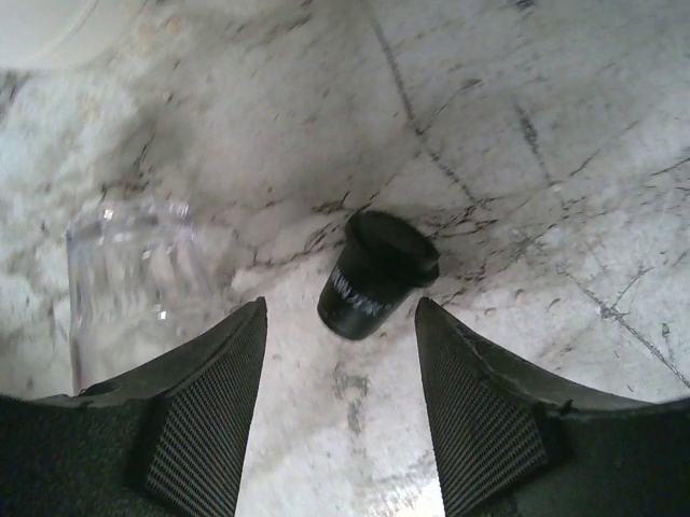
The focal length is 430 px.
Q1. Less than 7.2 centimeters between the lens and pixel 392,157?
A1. no

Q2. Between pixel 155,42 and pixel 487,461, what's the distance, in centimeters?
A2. My estimate is 19.9 centimeters.

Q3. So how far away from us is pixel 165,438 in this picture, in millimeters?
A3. Roughly 66 millimeters.

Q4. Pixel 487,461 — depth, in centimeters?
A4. It's roughly 7.6 centimeters from the lens.

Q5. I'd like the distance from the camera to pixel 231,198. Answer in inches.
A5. Its depth is about 7.2 inches.

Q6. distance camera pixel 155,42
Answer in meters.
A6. I'd say 0.181 meters.

